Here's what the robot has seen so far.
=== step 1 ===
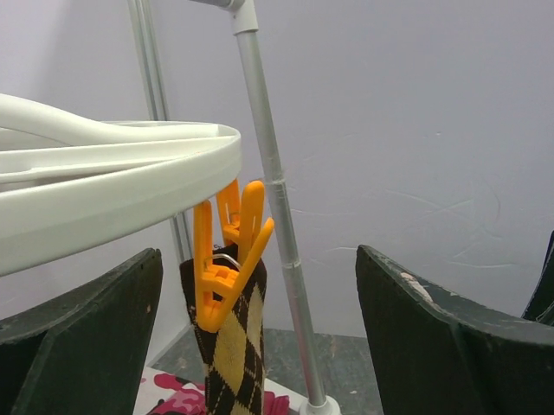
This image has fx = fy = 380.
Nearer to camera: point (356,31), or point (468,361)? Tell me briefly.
Point (468,361) is closer to the camera.

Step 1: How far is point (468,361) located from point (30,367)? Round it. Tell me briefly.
Around 8 cm.

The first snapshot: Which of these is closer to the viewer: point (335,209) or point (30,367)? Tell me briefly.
Point (30,367) is nearer the lens.

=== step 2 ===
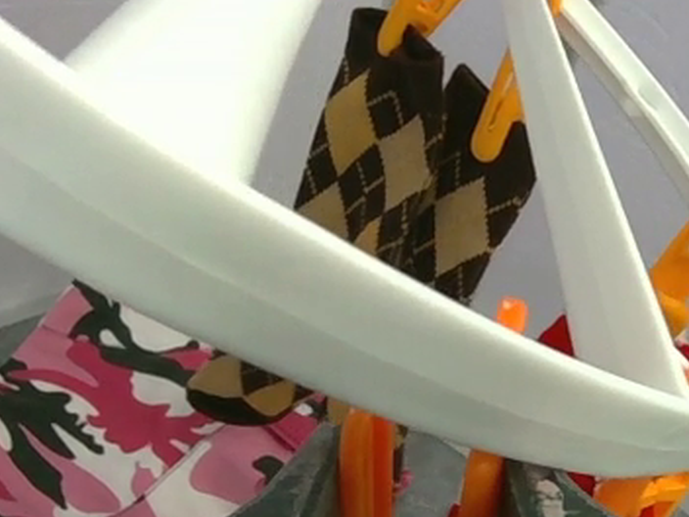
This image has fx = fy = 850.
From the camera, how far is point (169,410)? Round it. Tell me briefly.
59 cm from the camera.

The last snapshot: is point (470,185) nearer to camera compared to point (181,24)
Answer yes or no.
No

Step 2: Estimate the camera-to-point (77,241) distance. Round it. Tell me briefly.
Maybe 8 cm.

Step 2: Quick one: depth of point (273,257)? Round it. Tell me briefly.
Approximately 8 cm.

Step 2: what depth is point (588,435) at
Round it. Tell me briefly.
Around 11 cm.

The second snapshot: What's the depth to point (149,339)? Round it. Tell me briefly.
Looks like 64 cm.

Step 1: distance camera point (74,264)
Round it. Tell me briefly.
59 cm from the camera.

